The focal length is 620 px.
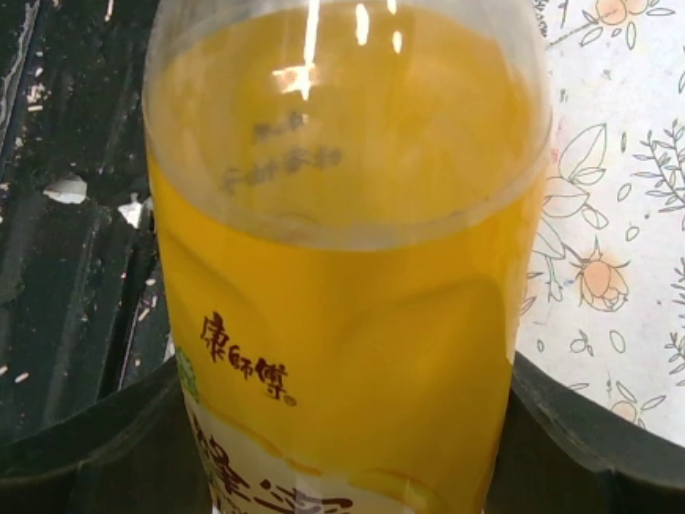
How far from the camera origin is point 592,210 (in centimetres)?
22.5

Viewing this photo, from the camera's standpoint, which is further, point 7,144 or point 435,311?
point 7,144

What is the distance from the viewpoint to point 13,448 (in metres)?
0.080

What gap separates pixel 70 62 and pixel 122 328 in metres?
0.112

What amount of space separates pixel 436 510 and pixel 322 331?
5.0 cm

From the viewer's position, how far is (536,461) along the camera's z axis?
0.091 meters

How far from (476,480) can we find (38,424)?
0.194 metres

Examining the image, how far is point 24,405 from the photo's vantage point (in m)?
0.240

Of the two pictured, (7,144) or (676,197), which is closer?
(676,197)

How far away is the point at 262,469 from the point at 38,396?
0.610 feet

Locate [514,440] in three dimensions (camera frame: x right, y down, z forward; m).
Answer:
(0.029, 0.031, 0.103)

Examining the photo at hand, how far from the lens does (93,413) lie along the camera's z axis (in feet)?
0.308

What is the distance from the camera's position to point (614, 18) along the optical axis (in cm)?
23.3

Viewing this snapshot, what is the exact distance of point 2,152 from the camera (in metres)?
0.252

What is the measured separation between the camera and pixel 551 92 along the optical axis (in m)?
0.231

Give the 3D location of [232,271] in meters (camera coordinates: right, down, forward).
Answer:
(-0.012, 0.002, 0.071)

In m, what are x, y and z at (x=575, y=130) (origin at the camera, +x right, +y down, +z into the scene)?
(0.087, -0.047, 0.229)

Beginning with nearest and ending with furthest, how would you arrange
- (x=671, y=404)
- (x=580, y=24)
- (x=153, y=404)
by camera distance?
(x=153, y=404) < (x=671, y=404) < (x=580, y=24)

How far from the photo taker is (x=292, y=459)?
0.085 m

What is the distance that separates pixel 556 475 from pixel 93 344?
0.668ft

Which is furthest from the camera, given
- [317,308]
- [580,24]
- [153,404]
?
[580,24]
